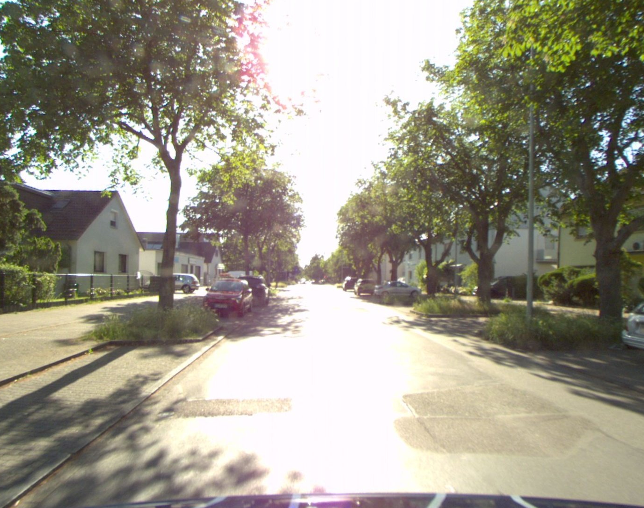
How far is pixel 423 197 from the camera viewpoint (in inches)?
896

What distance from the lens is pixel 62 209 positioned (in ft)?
77.9

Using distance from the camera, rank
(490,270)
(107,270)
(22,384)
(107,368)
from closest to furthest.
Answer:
(22,384) → (107,368) → (490,270) → (107,270)

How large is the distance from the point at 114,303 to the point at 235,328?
897 cm

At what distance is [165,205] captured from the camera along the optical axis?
11.2m

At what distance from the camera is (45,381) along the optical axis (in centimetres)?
624

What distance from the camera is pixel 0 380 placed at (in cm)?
589

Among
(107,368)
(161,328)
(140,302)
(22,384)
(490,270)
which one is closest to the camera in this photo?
(22,384)

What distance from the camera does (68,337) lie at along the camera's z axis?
31.3 ft

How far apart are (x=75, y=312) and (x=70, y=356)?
26.8 ft

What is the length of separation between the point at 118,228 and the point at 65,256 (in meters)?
5.75

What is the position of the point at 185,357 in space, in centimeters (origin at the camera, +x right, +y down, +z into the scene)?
(-293, 222, 883)

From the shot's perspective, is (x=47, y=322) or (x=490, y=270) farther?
(x=490, y=270)

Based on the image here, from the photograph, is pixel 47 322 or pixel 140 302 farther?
pixel 140 302

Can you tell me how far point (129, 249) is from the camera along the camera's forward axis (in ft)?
93.2

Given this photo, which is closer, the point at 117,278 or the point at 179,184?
the point at 179,184

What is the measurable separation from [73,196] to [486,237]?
23.4m

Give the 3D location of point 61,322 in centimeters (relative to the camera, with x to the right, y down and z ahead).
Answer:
(-782, 205, 1223)

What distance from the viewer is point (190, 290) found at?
1157 inches

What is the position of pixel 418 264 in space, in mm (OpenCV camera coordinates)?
(11155, 1312, 50679)

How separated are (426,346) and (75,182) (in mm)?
10516

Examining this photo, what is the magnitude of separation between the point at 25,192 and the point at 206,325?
17946 mm

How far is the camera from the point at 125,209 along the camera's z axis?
27.3 meters
